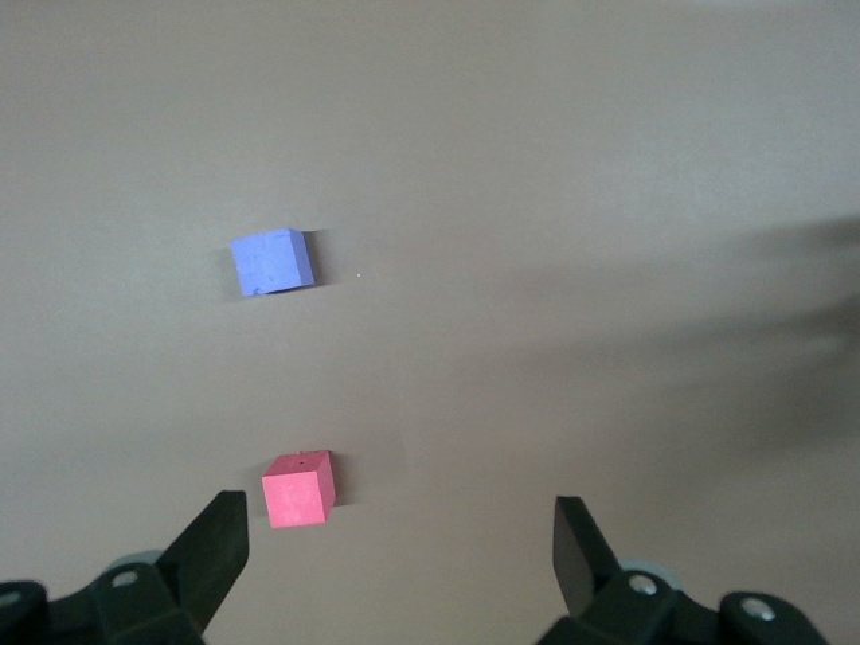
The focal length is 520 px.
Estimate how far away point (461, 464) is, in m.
0.609
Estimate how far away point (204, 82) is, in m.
0.555
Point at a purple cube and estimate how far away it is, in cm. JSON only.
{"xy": [273, 260], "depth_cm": 52.3}
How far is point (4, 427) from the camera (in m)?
0.602
